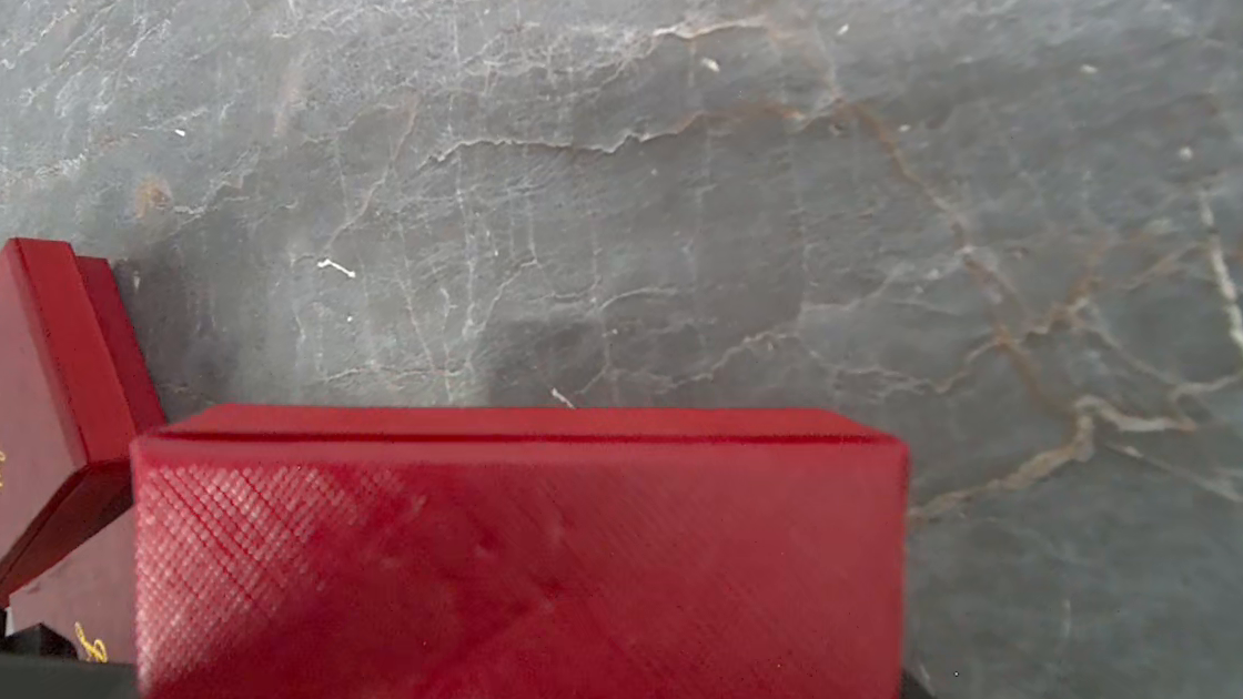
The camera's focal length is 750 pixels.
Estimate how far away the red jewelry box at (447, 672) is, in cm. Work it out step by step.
Physical size ≈ 7.9 cm
Edges: (139, 672), (899, 672)
Size in the image = 899 - 139 = 760 px
Distance = focal length × physical size / size in the image = 750 × 7.9 / 760 = 7.8 cm
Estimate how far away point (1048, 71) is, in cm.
12.5
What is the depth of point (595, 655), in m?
0.077
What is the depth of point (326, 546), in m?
0.078
